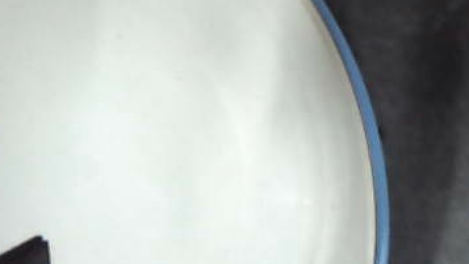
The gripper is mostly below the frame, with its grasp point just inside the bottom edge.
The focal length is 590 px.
From the fingertips, the distance to the white plate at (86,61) comes to 0.11 metres.
